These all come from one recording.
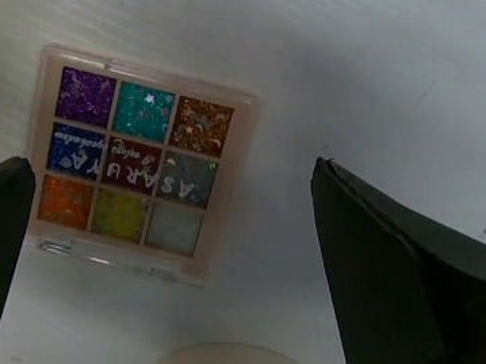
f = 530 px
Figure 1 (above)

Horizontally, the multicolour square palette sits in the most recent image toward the left.
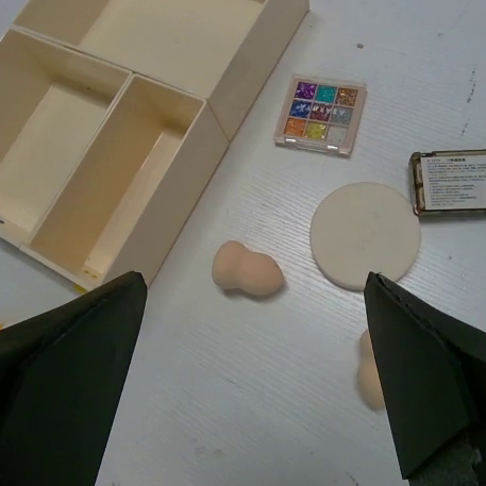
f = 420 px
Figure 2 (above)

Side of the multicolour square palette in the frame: right.
